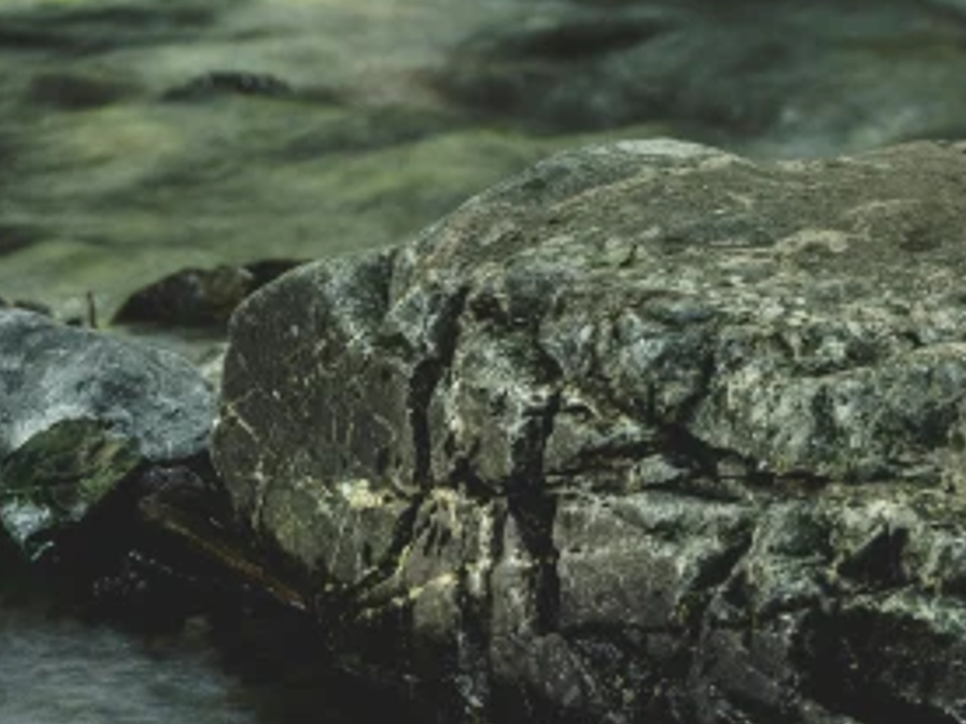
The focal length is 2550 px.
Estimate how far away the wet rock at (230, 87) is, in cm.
629.3
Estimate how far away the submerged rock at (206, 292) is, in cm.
457.0
